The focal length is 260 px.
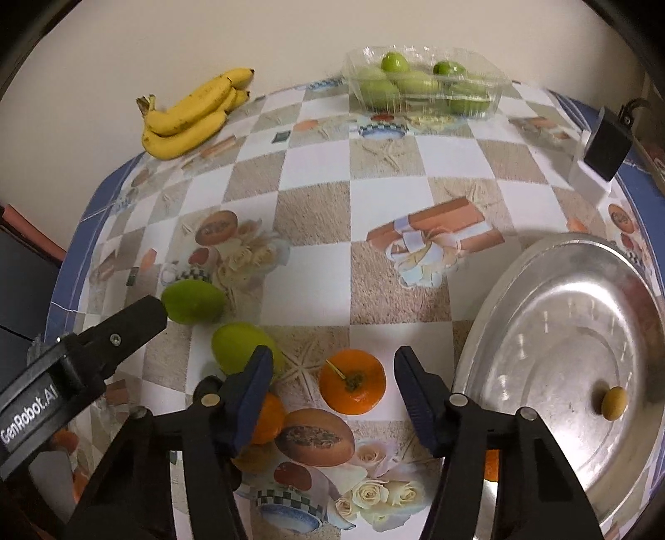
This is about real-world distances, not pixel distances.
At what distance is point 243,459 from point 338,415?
6.8 centimetres

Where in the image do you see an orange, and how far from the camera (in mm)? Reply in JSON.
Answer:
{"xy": [352, 386], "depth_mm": 121}

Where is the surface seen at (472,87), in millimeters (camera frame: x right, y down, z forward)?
(148, -207, 174)

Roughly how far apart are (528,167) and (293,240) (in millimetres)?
242

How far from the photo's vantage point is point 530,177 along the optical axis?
0.172 metres

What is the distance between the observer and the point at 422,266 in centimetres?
16.7

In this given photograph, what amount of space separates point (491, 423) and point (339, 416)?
4.03 inches

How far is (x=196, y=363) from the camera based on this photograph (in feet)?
0.592

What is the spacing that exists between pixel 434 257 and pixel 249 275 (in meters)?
0.142

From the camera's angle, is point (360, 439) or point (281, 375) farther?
point (281, 375)

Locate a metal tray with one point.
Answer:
[561, 353]

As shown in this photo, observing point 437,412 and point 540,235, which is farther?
point 540,235

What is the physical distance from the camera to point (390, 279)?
16.9 centimetres

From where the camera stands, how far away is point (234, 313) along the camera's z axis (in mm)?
189

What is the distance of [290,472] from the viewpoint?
0.135 m

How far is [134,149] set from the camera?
0.396 metres

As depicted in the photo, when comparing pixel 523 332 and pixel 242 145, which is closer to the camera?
pixel 523 332

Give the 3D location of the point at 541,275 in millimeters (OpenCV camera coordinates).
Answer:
(139, -7, 126)

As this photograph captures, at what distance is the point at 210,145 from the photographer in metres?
0.305
